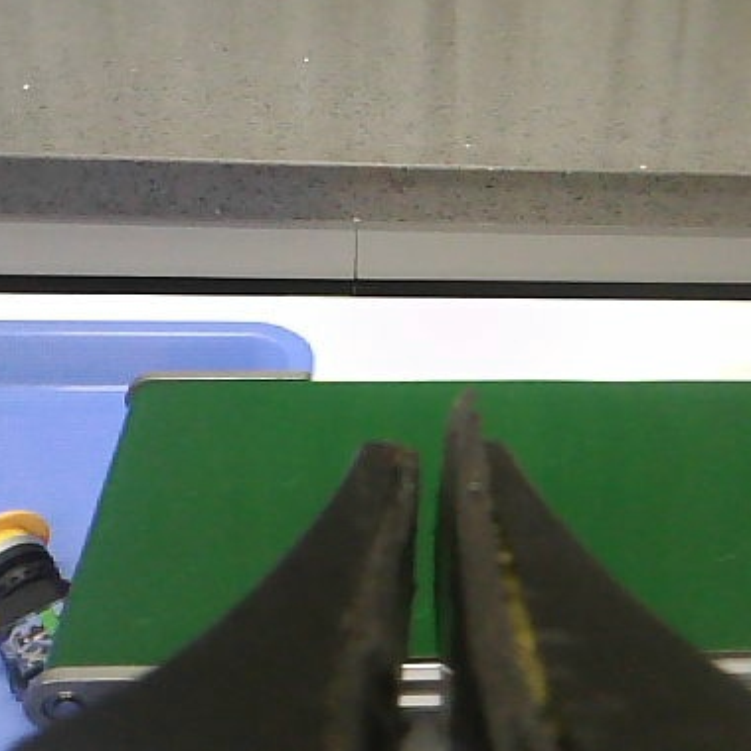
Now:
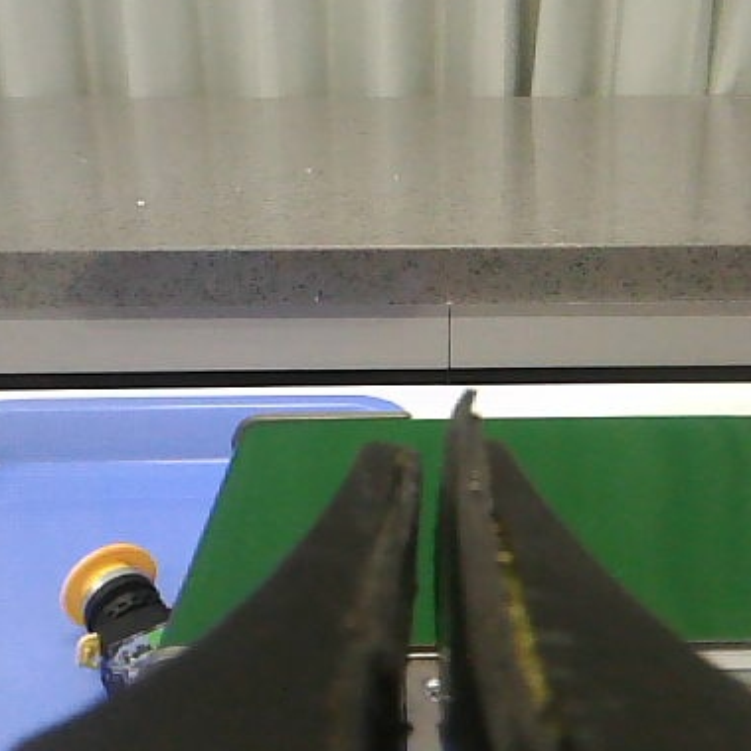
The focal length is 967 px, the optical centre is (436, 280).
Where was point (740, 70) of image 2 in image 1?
out of view
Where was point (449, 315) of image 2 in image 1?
[356, 229]
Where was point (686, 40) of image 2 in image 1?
out of view
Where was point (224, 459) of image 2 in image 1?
[122, 386]
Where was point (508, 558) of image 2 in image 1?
on the gripper
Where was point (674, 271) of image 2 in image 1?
[584, 196]
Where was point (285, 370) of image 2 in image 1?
[187, 278]
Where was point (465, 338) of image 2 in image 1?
[371, 251]
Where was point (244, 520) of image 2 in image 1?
[135, 508]
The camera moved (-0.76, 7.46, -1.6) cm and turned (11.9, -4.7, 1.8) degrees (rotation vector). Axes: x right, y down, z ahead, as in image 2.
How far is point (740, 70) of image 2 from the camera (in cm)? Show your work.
Same point in image 1: out of view, so can't triangulate
Depth by eye ≈ 116.9 cm
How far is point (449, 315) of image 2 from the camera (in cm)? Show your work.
Same point in image 1: (356, 229)
Lens distortion: small
With the camera's turn undone = (356, 229) rotated by (-11.9, 4.7, -1.8) degrees = (437, 432)
Disparity in y = 432 − 315 = 117 px
Pixels from centre = 432 − 280 = 152 px
Depth = (focal length × move down − pixels from centre × move ahead) / disparity = (967 × 7.46 − 152 × (-1.6)) / 117 = (7213.82 − (-243.2)) / 117 = 7457.02 / 117 = 63.7 cm
